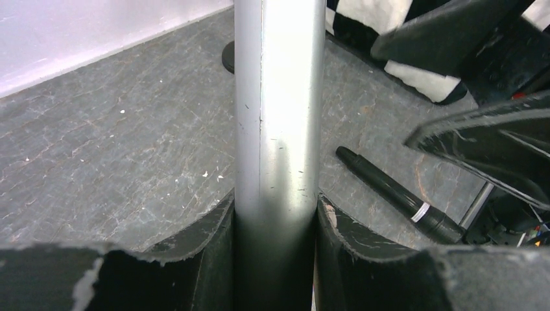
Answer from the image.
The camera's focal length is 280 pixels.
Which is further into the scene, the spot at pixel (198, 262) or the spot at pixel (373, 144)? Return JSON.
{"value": "spot at pixel (373, 144)"}

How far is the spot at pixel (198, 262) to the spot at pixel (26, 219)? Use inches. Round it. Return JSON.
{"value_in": 19}

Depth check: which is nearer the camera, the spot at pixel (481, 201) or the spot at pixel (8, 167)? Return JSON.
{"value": "spot at pixel (8, 167)"}

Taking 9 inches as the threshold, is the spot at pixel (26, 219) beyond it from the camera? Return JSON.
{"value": true}

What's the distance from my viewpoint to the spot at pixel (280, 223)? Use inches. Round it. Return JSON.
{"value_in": 4}

